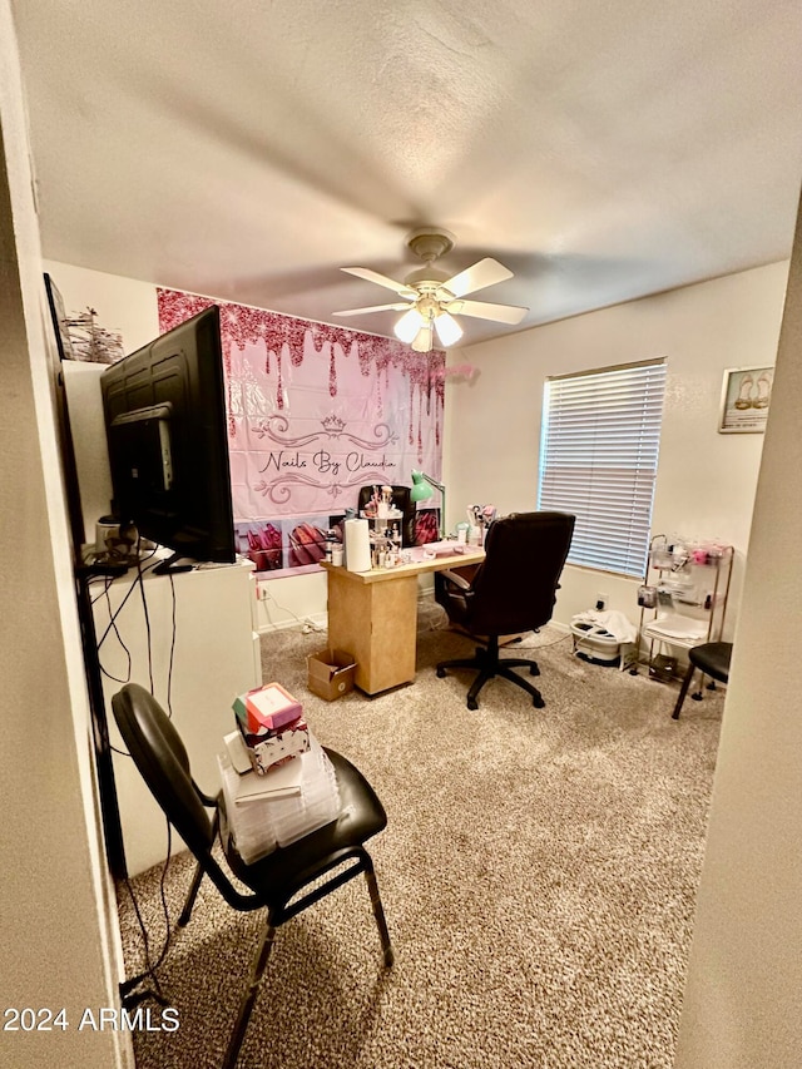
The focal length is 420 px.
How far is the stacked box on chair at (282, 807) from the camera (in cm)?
102.2
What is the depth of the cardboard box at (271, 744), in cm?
101.0
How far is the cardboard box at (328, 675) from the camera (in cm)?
250.0
